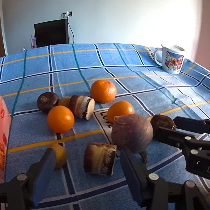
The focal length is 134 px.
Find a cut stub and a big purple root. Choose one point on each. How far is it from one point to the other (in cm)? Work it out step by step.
Cut stub: pixel (100, 158), depth ≈ 11.8 cm
Big purple root: pixel (131, 132), depth ≈ 12.5 cm
Difference across the image ≈ 3.8 cm
Depth difference = 12.5 - 11.8 = 0.7 cm
Total distance = √(difference across the image² + depth difference²) = √(3.8² + 0.7²) = 3.9 cm
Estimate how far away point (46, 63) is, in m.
0.353
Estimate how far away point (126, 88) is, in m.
0.282
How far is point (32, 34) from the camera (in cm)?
201.7
